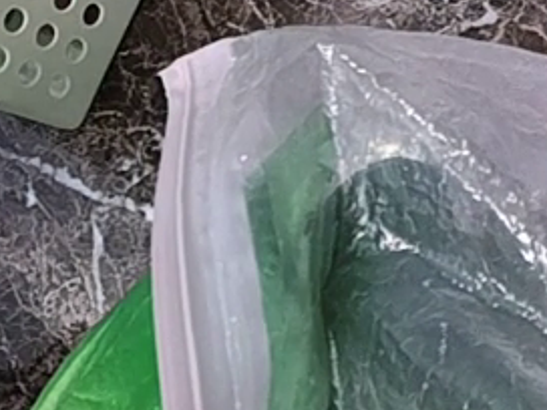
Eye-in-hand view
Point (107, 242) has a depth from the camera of 24.8 centimeters.
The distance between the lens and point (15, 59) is 22.4 centimeters.
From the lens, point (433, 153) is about 17.3 centimeters away.
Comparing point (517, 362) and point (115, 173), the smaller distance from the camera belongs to point (517, 362).
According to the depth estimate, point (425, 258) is 17.5 centimeters from the camera.
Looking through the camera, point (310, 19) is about 22.5 centimeters away.
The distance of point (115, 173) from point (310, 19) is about 9.2 centimeters.
